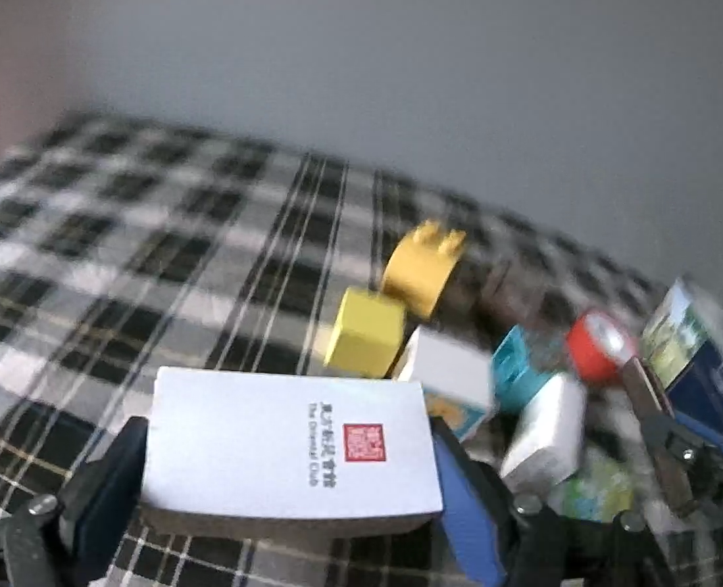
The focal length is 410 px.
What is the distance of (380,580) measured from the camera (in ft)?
0.381

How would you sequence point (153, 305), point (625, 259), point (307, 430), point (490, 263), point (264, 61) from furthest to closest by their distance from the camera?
point (625, 259) → point (264, 61) → point (490, 263) → point (153, 305) → point (307, 430)

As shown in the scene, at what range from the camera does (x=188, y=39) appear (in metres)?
0.318

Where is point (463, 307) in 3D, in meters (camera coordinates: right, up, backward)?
(0.065, -0.009, -0.251)

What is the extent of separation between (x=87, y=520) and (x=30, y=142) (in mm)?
409

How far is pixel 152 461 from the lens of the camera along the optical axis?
8.2cm

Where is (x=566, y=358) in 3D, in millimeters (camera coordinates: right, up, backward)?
(110, -32, -192)

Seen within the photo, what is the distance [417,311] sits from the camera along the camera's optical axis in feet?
0.727

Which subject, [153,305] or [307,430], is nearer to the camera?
[307,430]

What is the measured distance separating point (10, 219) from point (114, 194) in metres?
0.081

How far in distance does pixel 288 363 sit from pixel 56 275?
0.138 meters

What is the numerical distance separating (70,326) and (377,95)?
1.081 feet

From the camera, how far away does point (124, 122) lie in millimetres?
350

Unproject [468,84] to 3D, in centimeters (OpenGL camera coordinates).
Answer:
(11.1, 19.9, -34.4)

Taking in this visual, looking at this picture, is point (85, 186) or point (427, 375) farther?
point (85, 186)

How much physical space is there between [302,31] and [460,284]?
0.269m

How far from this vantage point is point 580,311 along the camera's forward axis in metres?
0.304

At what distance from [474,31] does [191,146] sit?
0.949ft

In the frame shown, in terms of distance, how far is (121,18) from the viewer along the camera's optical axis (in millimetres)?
294

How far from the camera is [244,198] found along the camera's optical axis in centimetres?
28.0

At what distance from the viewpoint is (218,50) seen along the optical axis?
328mm

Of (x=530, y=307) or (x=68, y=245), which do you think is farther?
(x=530, y=307)

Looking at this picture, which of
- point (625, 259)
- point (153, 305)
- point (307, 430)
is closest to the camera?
point (307, 430)
